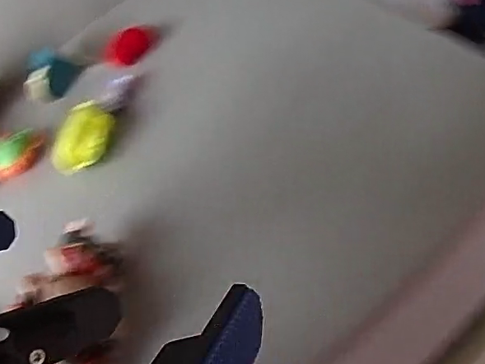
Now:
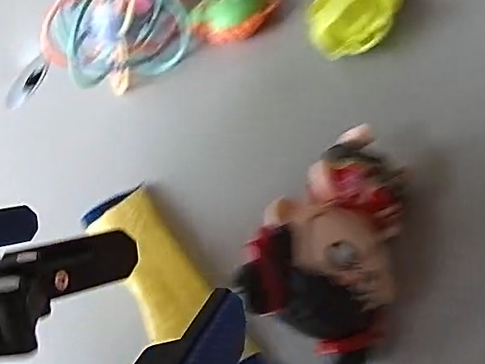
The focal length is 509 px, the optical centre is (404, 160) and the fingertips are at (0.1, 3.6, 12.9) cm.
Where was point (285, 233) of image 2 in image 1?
[32, 297]
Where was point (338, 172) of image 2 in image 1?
[64, 251]
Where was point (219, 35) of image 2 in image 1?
[1, 173]
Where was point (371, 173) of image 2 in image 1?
[86, 247]
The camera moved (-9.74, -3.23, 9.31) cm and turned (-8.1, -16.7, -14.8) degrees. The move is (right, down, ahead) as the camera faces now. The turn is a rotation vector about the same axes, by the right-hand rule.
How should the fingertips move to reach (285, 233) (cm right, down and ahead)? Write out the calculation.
Match in image 1: (32, 297)
Lens distortion: too large to triangulate
Depth ≈ 18.3 cm
Right of the camera = (x - centre x) * depth / focal length = (285 - 404) * 18.3 / 509 = -4.3 cm
Down from the camera = (y - centre y) * depth / focal length = (233 - 160) * 18.3 / 509 = 2.6 cm
From the fingertips = (right, down, depth) - fingertips = (-4.3, 2.6, 18.3) - (0.1, 3.6, 12.9) = (-4.4, -1.0, 5.4) cm
Would the fingertips close on that exact spot? no
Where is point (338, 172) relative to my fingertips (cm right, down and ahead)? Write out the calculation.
Match in image 1: (64, 251)
Lens distortion: too large to triangulate
Depth ≈ 20.7 cm
Right of the camera = (x - centre x) * depth / focal length = (338 - 404) * 20.7 / 509 = -2.7 cm
Down from the camera = (y - centre y) * depth / focal length = (172 - 160) * 20.7 / 509 = 0.5 cm
From the fingertips = (right, down, depth) - fingertips = (-2.7, 0.5, 20.7) - (0.1, 3.6, 12.9) = (-2.8, -3.1, 7.8) cm
Would the fingertips close on that exact spot? no
